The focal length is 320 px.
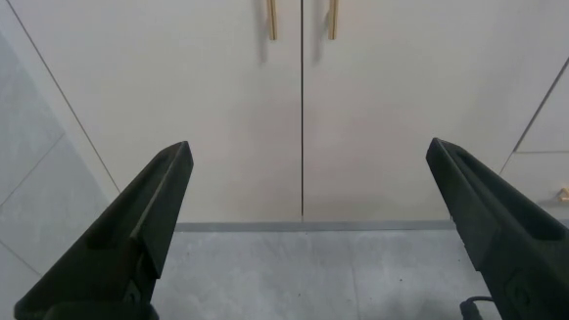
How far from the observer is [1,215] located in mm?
465

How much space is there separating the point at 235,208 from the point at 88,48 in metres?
0.416

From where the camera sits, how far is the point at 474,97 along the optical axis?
52.4 cm

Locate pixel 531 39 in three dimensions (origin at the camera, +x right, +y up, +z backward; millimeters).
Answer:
(357, 174, -458)

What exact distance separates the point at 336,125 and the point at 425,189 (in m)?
0.268

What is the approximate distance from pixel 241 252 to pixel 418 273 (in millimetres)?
449

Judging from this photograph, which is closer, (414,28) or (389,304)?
(414,28)

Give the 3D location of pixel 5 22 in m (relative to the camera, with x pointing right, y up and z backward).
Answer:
(-0.392, 0.194, -0.455)

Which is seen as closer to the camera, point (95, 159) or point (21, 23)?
point (21, 23)

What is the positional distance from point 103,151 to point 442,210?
732 millimetres

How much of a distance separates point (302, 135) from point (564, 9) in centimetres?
41.3

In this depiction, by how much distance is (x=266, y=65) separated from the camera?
1.619 ft

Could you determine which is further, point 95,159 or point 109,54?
point 95,159

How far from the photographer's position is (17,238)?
0.490 metres

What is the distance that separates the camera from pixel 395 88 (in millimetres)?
516

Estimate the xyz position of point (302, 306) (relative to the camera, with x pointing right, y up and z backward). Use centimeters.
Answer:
(4.1, -34.1, -73.6)

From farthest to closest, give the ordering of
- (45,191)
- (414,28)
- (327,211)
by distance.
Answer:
1. (327,211)
2. (45,191)
3. (414,28)

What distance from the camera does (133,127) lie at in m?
0.578

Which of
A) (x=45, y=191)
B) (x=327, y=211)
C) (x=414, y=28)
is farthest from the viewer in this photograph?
(x=327, y=211)

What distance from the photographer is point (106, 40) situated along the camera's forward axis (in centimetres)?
47.0

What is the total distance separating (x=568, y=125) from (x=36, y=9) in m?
0.866

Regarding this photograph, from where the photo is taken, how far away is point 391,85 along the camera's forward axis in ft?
1.683

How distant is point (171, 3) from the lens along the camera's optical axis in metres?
0.435
